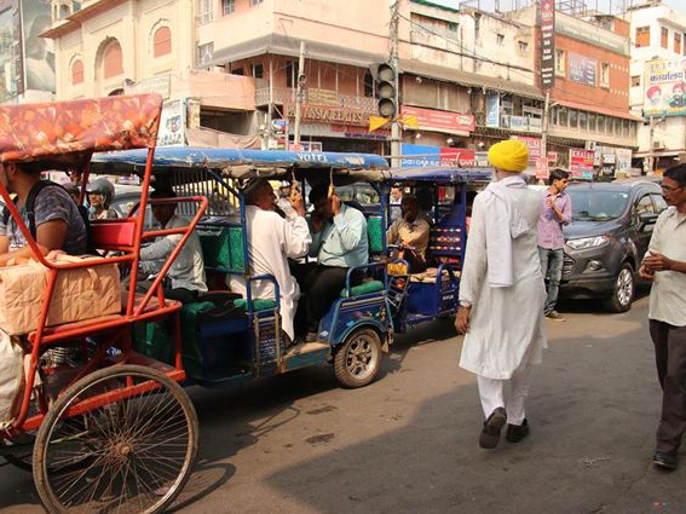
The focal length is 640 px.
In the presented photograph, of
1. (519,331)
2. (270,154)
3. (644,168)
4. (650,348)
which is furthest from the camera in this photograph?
(644,168)

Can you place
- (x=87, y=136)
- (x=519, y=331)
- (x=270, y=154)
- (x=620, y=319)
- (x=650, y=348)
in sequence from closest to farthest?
(x=87, y=136), (x=519, y=331), (x=270, y=154), (x=650, y=348), (x=620, y=319)

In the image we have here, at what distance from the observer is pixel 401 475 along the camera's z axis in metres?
3.83

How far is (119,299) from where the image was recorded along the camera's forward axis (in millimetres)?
3517

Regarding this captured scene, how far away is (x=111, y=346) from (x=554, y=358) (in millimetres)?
4375

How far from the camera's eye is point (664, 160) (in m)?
52.4

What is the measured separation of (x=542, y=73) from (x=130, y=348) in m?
37.3

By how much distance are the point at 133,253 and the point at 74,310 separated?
44 centimetres

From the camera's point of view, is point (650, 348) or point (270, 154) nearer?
point (270, 154)

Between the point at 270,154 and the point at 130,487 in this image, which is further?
the point at 270,154

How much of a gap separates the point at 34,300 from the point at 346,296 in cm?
283

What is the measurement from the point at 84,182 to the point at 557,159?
39025 millimetres

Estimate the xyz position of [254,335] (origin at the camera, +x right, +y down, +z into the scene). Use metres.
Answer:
(-0.65, 0.58, 4.75)

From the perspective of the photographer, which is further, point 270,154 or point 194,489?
point 270,154

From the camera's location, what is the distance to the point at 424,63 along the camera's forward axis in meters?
30.9

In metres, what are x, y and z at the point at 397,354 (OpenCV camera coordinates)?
(0.58, 1.04, 6.85)

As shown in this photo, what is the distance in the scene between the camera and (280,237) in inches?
195

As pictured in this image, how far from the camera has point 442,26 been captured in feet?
105

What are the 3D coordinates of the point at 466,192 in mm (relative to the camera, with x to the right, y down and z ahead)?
(1418, -737, 7392)

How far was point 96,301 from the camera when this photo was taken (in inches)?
133

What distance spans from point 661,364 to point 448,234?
364cm

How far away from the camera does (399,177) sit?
262 inches

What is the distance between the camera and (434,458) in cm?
406
